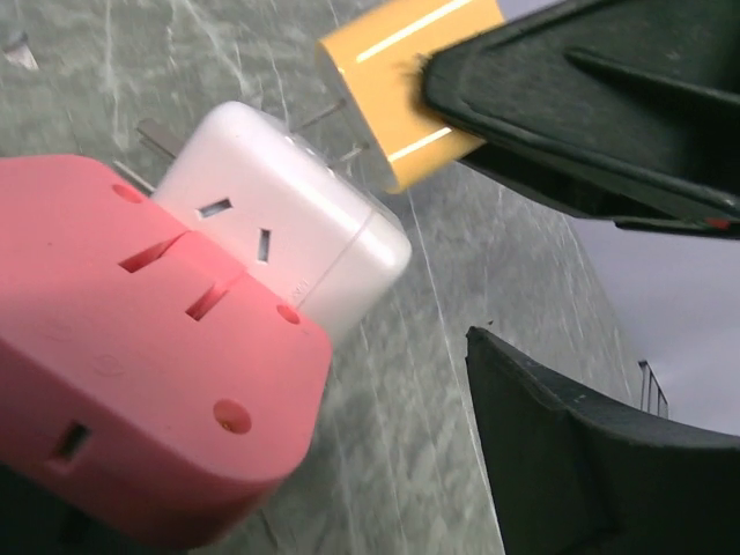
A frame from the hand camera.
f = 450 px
First claim: the white cube socket adapter is closer to the camera than the pink plug located at <163, 380>. Second claim: the pink plug located at <163, 380> is closer to the camera than the white cube socket adapter. Which should be rejected, the first claim or the second claim?
The first claim
If this image were projected onto a thin translucent screen, which side of the yellow plug located at <371, 58> would the white cube socket adapter seem to be on, left or right, to someone standing beside the projector?
Left
With x increasing toward the image's left edge, which of the yellow plug located at <371, 58> or the white cube socket adapter has the larger x?
The white cube socket adapter
The pink plug located at <163, 380> gets reached by a sideways scan starting at the image centre if the scan goes which way, right or left?
Left
With y measured downward from the top of the image, whose center has the lower y number, the pink plug located at <163, 380> or the white cube socket adapter?
The white cube socket adapter
Sorting the yellow plug located at <371, 58> and the white cube socket adapter by pixel row counted from the top, smallest first, which ends up first in the list: the yellow plug located at <371, 58> or the white cube socket adapter?
The yellow plug
